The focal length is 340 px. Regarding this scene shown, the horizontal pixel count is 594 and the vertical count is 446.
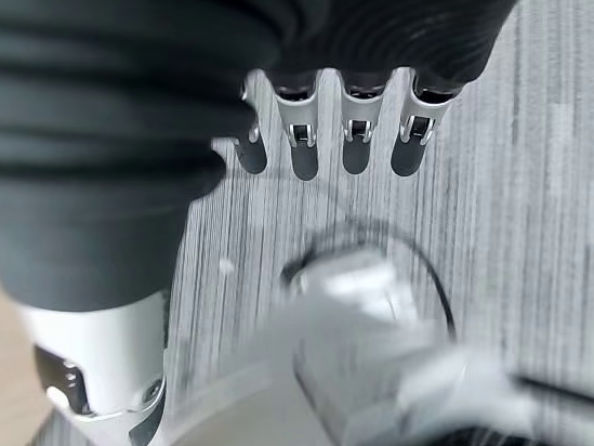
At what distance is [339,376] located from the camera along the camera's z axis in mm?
180

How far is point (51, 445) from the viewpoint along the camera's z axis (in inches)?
23.17

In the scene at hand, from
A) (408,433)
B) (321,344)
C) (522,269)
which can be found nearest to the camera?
(408,433)

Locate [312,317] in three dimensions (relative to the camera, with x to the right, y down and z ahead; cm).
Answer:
(1.0, 6.6, 23.4)

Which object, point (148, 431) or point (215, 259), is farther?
point (215, 259)

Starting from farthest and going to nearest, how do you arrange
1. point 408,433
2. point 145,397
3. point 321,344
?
point 321,344 → point 408,433 → point 145,397

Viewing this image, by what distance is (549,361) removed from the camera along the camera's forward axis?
0.574 metres

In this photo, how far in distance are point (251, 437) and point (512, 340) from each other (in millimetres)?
596

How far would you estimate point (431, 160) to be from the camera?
62.2cm

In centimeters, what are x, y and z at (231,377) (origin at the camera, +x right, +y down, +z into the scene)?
(-3.7, 8.5, 18.2)

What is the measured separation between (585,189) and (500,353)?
1.043 ft

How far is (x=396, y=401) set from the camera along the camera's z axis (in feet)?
0.542

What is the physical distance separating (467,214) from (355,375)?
1.681 ft

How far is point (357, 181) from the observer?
2.046ft

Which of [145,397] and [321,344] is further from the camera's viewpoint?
[321,344]

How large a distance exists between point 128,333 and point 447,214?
0.623 m

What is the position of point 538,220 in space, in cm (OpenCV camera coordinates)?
(41.5, -0.3, 60.3)

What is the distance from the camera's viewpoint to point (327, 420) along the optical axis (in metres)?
0.151

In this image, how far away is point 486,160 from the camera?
2.028 feet

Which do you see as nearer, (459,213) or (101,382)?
(101,382)

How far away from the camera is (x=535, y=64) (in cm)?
63.5

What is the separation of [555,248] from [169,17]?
0.720 meters

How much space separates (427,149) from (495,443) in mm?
542
